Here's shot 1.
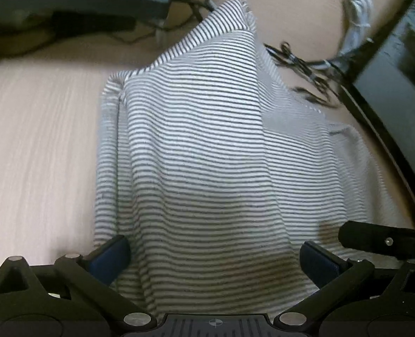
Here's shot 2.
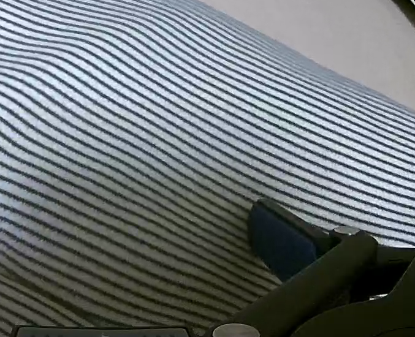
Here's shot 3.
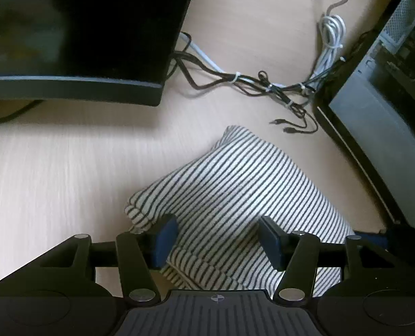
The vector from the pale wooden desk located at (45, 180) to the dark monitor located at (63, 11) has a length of 13.8 centimetres.
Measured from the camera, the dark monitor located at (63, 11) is 9.8 centimetres away.
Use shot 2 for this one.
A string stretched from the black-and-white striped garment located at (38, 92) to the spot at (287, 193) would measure 9.4 centimetres.
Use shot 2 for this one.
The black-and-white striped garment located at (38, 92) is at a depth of 14.6 centimetres.
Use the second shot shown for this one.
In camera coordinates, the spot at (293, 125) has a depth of 17.6 centimetres.
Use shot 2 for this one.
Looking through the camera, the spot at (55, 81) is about 15.1 centimetres away.
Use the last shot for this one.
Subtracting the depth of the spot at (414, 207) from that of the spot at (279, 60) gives 13.0 centimetres.
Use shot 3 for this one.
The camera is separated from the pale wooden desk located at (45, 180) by 18.2 centimetres.
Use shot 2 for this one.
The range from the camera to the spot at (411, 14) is 38.6 centimetres.
